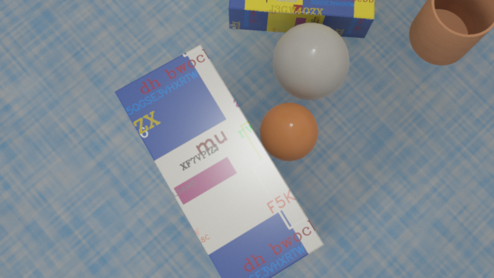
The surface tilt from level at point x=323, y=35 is 26°.
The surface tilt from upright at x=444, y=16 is 90°.
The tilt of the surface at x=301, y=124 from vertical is 68°.
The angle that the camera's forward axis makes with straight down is 13°.
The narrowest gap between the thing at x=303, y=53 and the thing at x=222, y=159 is 5 cm.
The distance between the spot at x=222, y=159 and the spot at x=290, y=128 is 9 cm.
